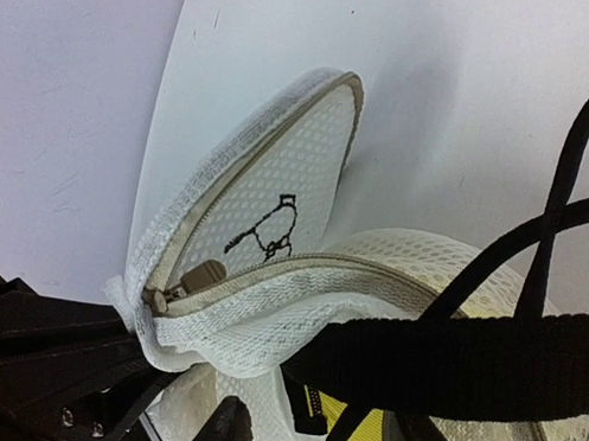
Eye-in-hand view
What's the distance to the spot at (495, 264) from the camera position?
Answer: Depth: 158 millimetres.
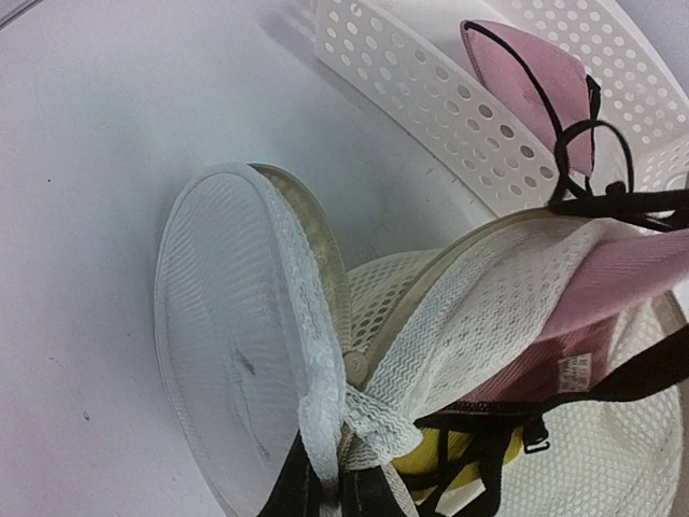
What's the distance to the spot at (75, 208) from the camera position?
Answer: Depth: 196 millimetres.
